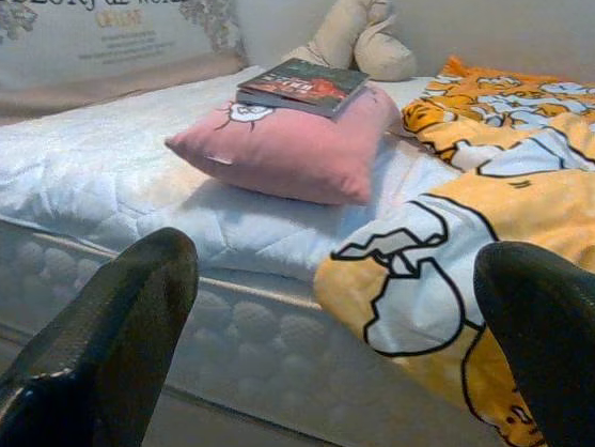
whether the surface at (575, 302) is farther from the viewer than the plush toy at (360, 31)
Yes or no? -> No.
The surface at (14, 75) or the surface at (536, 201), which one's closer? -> surface at (536, 201)
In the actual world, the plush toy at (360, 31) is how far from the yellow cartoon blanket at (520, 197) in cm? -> 114.3
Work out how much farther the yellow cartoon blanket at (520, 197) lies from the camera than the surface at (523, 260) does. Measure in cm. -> 40.0
